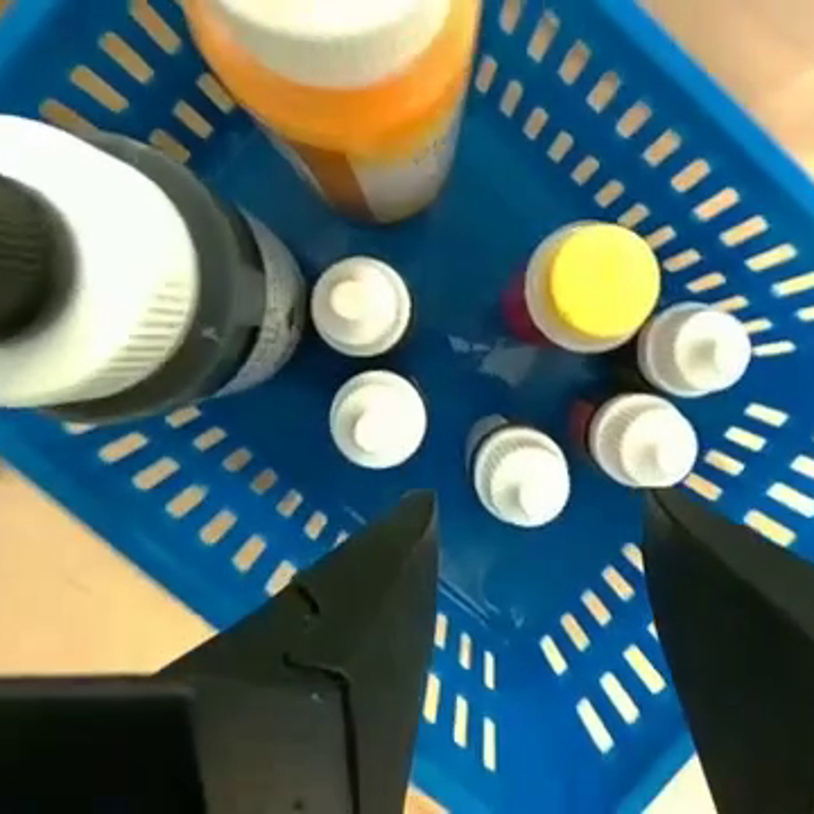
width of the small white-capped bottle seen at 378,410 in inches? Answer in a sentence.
In reality, the small white-capped bottle seen at 378,410 is 0.6 in wide.

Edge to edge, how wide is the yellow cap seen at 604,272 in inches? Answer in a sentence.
Edge to edge, the yellow cap seen at 604,272 spans 0.6 in.

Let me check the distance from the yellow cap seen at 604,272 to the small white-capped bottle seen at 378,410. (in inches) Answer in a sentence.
The real-world distance between the yellow cap seen at 604,272 and the small white-capped bottle seen at 378,410 is approximately 1.8 in.

